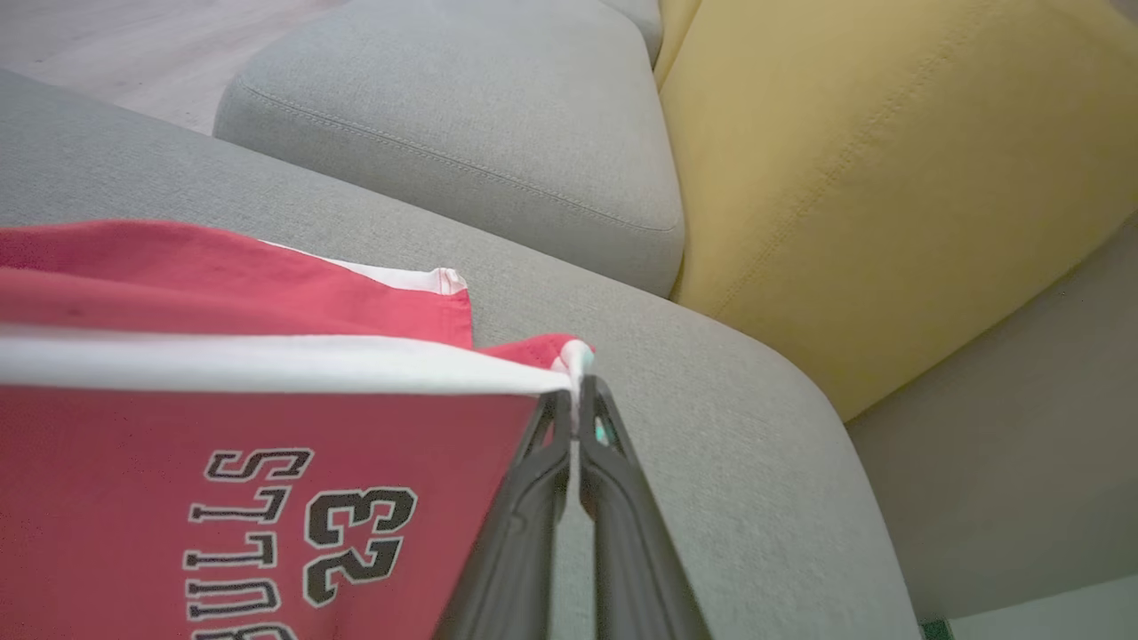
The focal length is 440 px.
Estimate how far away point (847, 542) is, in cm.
29.2
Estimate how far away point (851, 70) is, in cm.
38.4
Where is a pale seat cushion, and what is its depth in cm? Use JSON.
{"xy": [468, 105], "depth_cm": 53.8}
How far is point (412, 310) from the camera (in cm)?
25.9
